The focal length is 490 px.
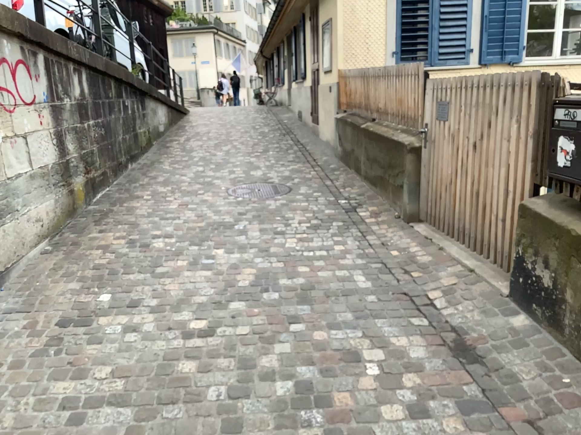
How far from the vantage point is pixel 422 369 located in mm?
2309

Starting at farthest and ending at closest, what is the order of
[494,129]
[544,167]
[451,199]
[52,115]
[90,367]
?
1. [52,115]
2. [451,199]
3. [494,129]
4. [544,167]
5. [90,367]

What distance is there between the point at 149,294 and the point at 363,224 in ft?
6.92

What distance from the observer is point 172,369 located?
7.53 ft

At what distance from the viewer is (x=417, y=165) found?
161 inches

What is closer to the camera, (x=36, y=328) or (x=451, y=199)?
(x=36, y=328)

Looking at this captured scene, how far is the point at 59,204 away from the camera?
13.7 ft

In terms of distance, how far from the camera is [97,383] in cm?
220

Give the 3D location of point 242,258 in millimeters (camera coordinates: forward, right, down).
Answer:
(3645, -319, 304)

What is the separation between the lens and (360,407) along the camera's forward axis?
205 centimetres

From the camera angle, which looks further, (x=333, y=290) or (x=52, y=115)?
(x=52, y=115)

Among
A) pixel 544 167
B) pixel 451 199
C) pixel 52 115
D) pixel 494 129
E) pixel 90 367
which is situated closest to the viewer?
pixel 90 367

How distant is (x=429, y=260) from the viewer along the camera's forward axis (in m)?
3.53

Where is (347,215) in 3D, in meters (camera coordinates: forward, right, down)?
(4.69, 0.59, -0.02)

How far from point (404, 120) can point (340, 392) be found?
303 cm

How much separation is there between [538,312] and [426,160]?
1811 mm

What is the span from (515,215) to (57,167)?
359 centimetres

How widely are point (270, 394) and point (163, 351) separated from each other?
2.08ft

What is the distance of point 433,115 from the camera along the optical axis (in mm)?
3871

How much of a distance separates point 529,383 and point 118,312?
84.9 inches

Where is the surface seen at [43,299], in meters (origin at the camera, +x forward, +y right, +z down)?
(2.98, -1.48, 0.50)

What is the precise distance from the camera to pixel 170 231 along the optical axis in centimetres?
422

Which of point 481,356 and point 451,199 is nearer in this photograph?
point 481,356
